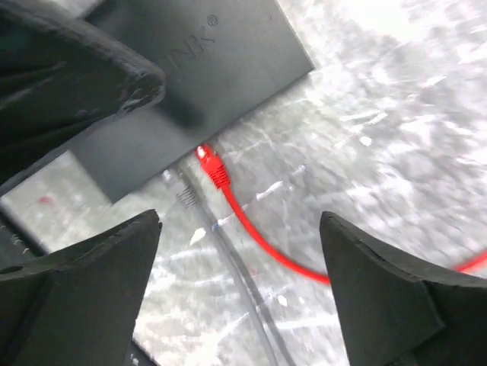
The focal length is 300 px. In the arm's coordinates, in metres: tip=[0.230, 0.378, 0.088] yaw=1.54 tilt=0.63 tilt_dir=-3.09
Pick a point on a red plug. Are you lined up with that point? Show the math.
Red plug: pixel (211, 163)
Where the gripper would land, going straight down: (249, 182)
Gap right in the image ≈ -0.024 m
Gap up in the image ≈ 0.017 m
Image right, in the arm's axes = (cos(yaw), sin(yaw)) = (cos(1.54), sin(1.54)) = (0.031, 1.000)
Image up, in the arm's axes = (-sin(yaw), cos(yaw)) = (-1.000, 0.031)
Move = gap right × image right + gap up × image up = -0.024 × (0.031, 1.000) + 0.017 × (-1.000, 0.031) = (-0.018, -0.023) m
New position = tip + move = (0.230, 0.378) + (-0.018, -0.023) = (0.212, 0.355) m
Distance to move = √((-0.018)² + (-0.023)²) = 0.029 m
Lined up (within 0.02 m)? 0.029 ≥ 0.02, so no
